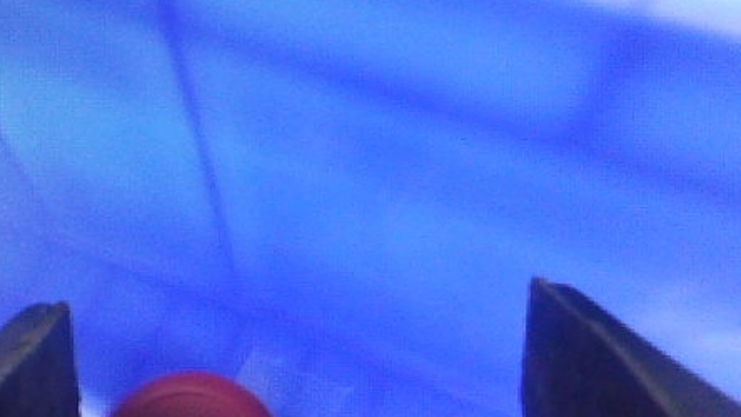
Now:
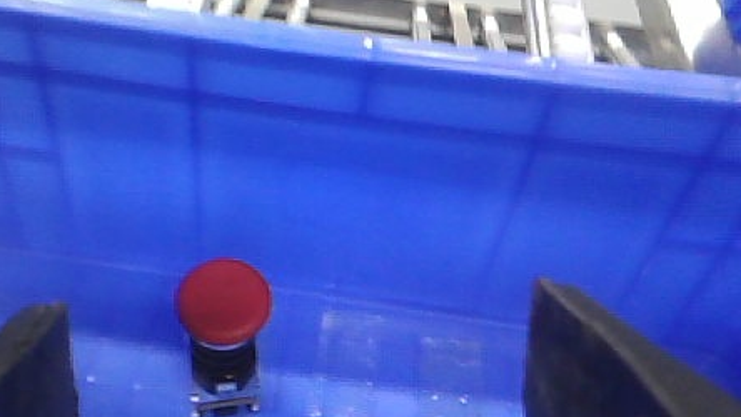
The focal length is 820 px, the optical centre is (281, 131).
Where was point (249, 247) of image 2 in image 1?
[309, 287]
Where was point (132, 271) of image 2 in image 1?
[131, 267]
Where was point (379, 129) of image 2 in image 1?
[604, 168]
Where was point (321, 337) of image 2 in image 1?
out of view
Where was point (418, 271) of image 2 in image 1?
hidden
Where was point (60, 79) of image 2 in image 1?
out of view
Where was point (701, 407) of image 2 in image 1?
on the gripper
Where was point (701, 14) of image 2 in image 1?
out of view
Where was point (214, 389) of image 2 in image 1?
out of view
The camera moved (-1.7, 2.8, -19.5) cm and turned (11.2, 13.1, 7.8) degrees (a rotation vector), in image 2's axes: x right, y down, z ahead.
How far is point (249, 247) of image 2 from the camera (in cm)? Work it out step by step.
In image 1: (309, 287)
Lens distortion: small
Without the rotation = (309, 287) rotated by (-11.2, -13.1, -7.8) degrees = (150, 474)
Disparity in y = 474 - 247 = 227 px
Pixels from centre = 474 - 131 = 343 px
Depth = (focal length × move down - pixels from centre × move ahead) / disparity = (820 × 2.8 - 343 × (-19.5)) / 227 = (2296 - (-6688.5)) / 227 = 8984.5 / 227 = 39.6 cm
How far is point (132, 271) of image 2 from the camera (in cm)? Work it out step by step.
In image 1: (131, 267)
Lens distortion: small
Without the rotation = (131, 267) rotated by (-11.2, -13.1, -7.8) degrees = (-55, 492)
Disparity in y = 492 - 271 = 221 px
Pixels from centre = 492 - 131 = 361 px
Depth = (focal length × move down - pixels from centre × move ahead) / disparity = (820 × 2.8 - 361 × (-19.5)) / 221 = (2296 - (-7039.5)) / 221 = 9335.5 / 221 = 42.2 cm
